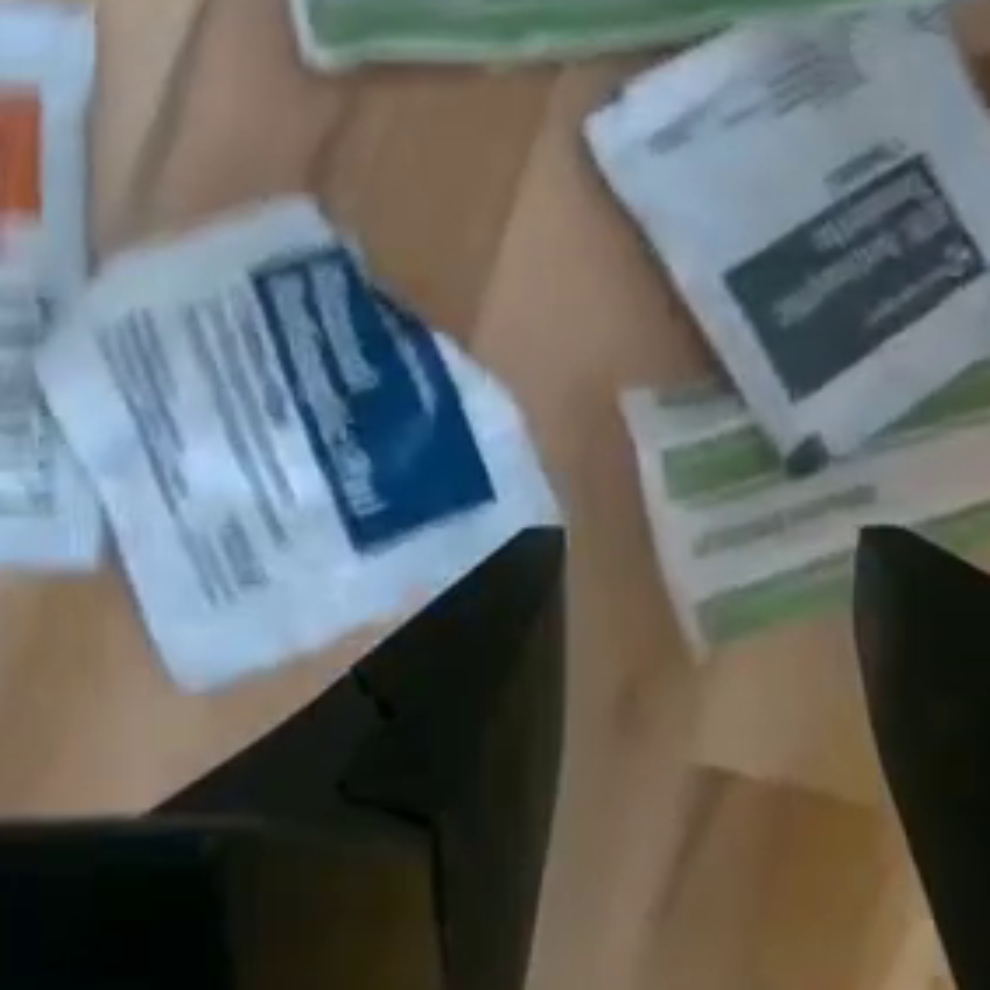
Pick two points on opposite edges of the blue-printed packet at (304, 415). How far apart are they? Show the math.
Real span: about 4.4 cm
Edge pixels: (105, 510), (455, 344)
Span in pixels = sqrt((455 - 105)^2 + (510 - 344)^2) = 387 px
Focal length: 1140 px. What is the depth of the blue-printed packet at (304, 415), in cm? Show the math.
Depth = focal length * real span / span in pixels = 1140 * 4.4 / 387 = 13.0 cm
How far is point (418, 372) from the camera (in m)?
0.136
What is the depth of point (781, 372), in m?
0.150
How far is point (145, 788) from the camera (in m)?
0.129
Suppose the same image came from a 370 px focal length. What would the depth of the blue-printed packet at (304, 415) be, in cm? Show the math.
Depth = focal length * real span / span in pixels = 370 * 4.4 / 387 = 4.2 cm
